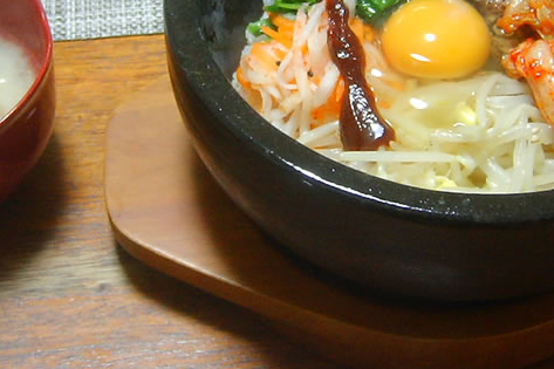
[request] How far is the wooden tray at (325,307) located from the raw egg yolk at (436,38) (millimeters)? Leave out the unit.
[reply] 108
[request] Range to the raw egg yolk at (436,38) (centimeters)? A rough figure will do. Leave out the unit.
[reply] 48
